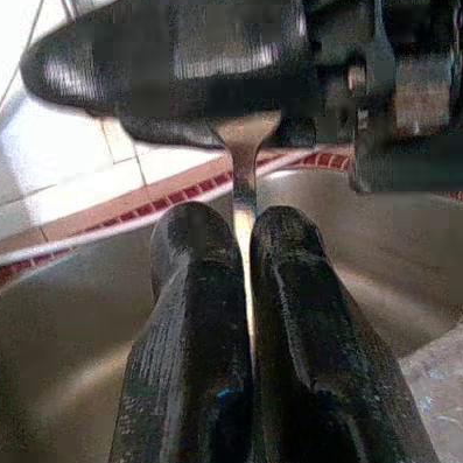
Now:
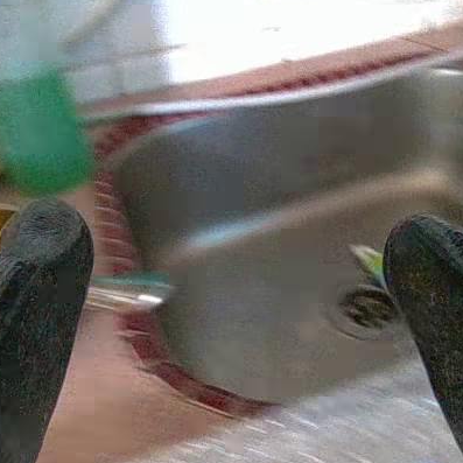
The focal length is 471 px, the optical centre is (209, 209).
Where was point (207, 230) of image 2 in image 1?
[88, 364]
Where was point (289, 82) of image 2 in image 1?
[144, 206]
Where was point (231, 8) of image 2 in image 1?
[81, 149]
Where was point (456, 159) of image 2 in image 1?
hidden
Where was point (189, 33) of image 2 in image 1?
[44, 177]
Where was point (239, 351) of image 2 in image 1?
out of view
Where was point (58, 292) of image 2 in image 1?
on the gripper
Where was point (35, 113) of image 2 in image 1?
out of view
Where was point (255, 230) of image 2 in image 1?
hidden
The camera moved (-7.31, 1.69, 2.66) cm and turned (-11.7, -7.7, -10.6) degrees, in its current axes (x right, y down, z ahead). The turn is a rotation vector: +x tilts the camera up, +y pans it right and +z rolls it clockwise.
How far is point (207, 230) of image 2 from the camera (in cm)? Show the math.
Same point in image 1: (88, 364)
Lens distortion: small
Corrected for the turn = (88, 364) rotated by (11.7, 7.7, 10.6) degrees = (141, 243)
Disparity in x = 141 - 207 = -66 px
Pixels from centre = 141 - 209 = -68 px
Depth = (focal length * move right - pixels from centre * move ahead) / disparity = (471 * (-7.31) - (-68) * 2.66) / (-66) = (-3443.01 - (-180.88)) / (-66) = -3262.13 / (-66) = 49.4 cm
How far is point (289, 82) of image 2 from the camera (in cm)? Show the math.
Same point in image 1: (144, 206)
Lens distortion: small
Corrected for the turn = (144, 206) rotated by (11.7, 7.7, 10.6) degrees = (217, 103)
Disparity in x = 217 - 289 = -72 px
Pixels from centre = 217 - 209 = 8 px
Depth = (focal length * move right - pixels from centre * move ahead) / disparity = (471 * (-7.31) - 8 * 2.66) / (-72) = (-3443.01 - 21.28) / (-72) = -3464.29 / (-72) = 48.1 cm
